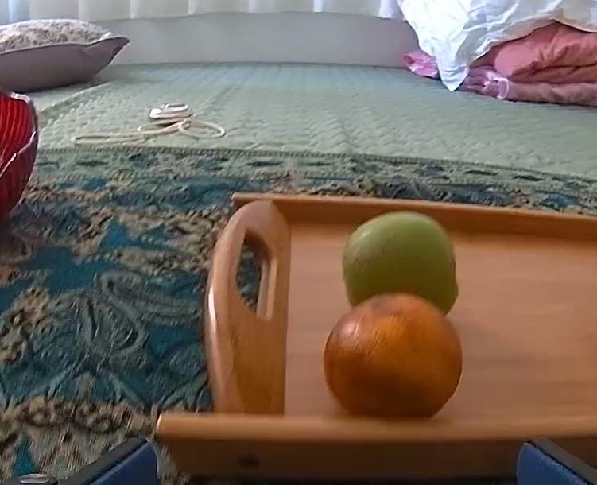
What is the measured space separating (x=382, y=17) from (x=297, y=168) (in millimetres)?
1202

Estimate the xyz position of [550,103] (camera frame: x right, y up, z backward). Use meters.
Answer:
(0.579, 0.335, -1.274)

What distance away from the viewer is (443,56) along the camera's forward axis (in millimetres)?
1343

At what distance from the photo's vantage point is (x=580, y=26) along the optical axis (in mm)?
1260

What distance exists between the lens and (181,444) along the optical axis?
7.53 inches

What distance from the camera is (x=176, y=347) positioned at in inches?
10.98

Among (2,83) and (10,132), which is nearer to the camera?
(10,132)

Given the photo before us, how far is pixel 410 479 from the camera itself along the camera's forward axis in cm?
20.4

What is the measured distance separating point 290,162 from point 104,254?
26.9 cm

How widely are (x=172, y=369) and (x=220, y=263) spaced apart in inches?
2.16

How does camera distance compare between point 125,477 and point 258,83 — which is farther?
point 258,83

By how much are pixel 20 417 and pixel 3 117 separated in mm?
338

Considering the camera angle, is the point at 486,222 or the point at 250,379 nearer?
the point at 250,379

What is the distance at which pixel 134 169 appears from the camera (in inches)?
22.50

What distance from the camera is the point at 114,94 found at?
43.52 inches

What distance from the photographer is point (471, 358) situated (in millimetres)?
273

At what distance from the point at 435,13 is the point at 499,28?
186 mm

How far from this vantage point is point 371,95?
114.4 centimetres

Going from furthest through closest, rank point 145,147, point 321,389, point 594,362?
point 145,147 → point 594,362 → point 321,389

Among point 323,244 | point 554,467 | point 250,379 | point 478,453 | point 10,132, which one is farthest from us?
point 10,132

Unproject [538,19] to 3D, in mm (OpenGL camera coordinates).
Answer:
(554, 540, -1256)

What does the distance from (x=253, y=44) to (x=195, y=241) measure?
1.35 m

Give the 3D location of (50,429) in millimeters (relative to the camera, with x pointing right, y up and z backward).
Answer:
(-101, -73, -216)
